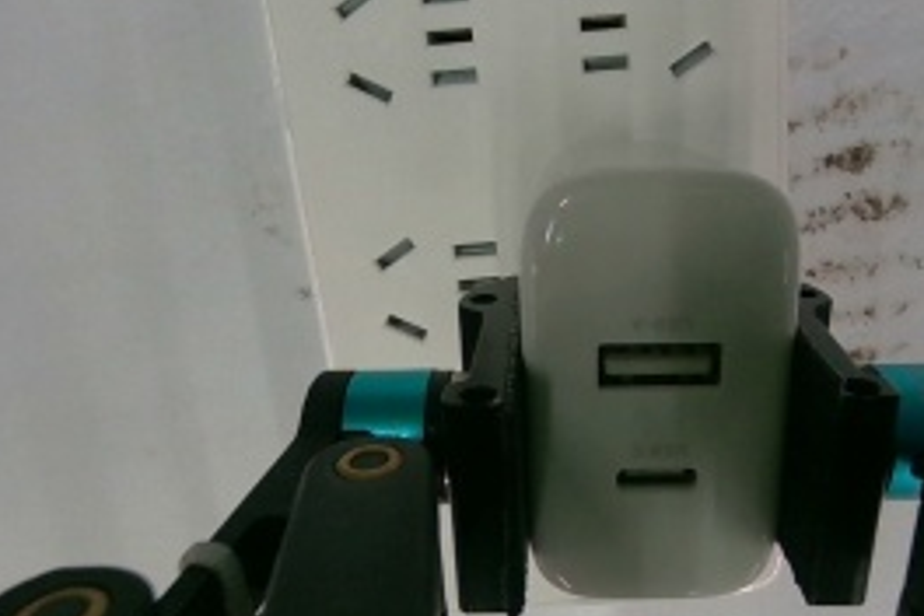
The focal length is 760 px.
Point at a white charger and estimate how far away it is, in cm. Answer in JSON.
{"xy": [659, 243], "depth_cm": 8.8}
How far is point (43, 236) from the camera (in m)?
0.16
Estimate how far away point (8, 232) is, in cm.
16.3
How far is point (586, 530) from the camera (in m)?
0.10
